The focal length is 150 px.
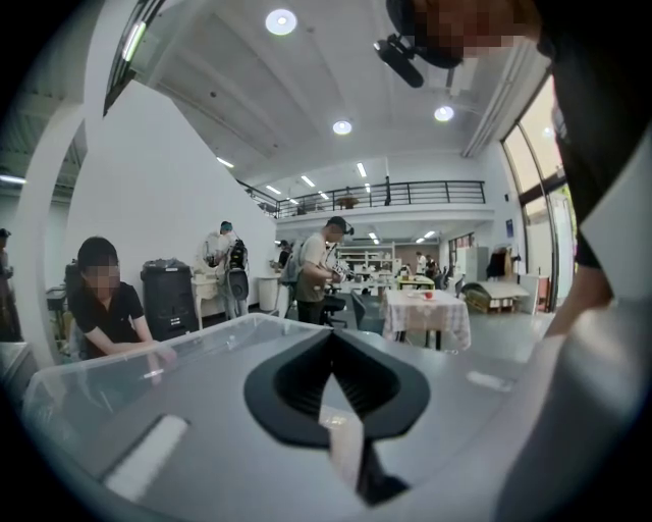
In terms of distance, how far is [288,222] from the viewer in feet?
19.042

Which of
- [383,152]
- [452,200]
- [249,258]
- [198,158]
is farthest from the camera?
[383,152]

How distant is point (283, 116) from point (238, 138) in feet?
6.695

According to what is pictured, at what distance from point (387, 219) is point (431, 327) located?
3.518m

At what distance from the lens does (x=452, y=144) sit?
3.888 metres

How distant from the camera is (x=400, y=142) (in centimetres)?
460.2

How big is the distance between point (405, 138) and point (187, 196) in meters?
6.581

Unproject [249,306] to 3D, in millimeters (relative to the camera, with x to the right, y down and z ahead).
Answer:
(-1746, 1148, 3127)

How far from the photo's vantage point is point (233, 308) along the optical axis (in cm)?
220.8

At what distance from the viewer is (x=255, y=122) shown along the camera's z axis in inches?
163.27

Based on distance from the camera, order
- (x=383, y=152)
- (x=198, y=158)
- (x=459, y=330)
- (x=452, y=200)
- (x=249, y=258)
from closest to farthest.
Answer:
(x=459, y=330)
(x=198, y=158)
(x=249, y=258)
(x=452, y=200)
(x=383, y=152)

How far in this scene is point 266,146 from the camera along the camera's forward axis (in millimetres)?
5293

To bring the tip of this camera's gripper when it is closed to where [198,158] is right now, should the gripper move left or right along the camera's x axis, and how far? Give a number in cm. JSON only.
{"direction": "left", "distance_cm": 225.4}

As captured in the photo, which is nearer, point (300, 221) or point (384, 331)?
point (384, 331)

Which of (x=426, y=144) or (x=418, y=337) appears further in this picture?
(x=426, y=144)

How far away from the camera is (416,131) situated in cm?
405.9

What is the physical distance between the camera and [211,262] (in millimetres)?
2351

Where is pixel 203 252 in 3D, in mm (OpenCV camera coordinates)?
(-2113, -46, 2209)

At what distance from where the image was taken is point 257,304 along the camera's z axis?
3355 millimetres

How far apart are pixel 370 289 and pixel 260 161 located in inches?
281.08

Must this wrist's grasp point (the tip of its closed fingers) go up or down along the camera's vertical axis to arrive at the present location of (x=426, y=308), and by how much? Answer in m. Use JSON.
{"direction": "down", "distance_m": 0.422}

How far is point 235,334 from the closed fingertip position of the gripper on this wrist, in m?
0.447

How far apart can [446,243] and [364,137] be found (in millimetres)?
5858

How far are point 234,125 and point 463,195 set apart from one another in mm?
8362

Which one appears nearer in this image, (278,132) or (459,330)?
(459,330)

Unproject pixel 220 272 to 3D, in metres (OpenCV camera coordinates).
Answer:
(-1.786, 0.297, 2.269)

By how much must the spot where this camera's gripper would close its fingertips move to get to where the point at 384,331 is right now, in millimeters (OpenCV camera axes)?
(530, 670, 1201)
